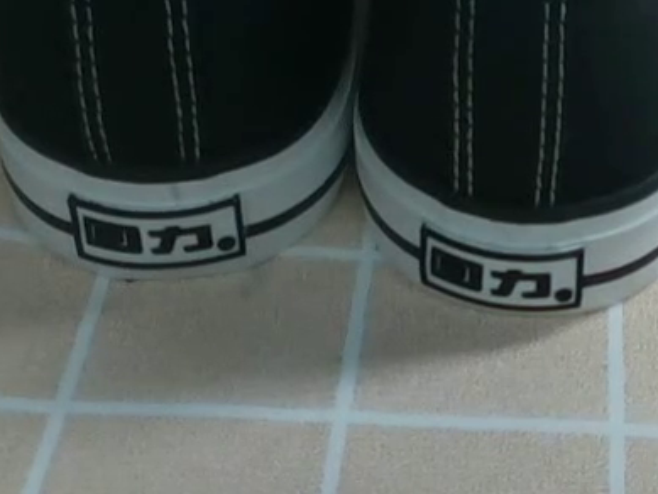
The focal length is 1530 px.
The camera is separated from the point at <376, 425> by 24.7 centimeters.
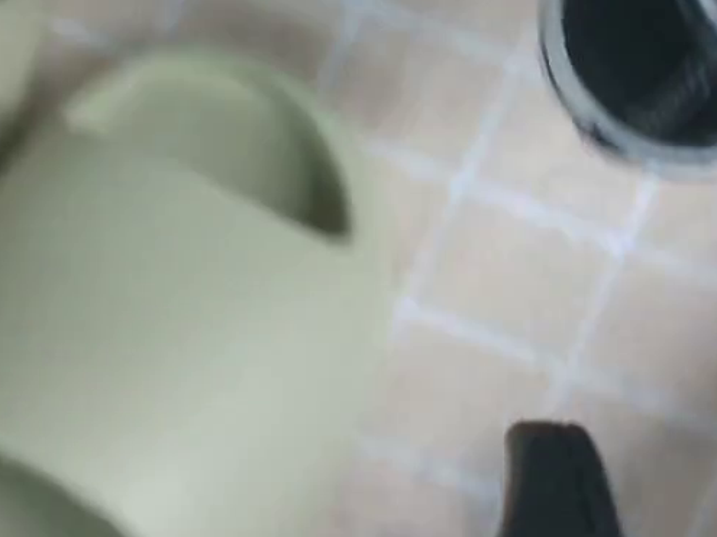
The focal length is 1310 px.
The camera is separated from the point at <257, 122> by 34.1 centimeters.
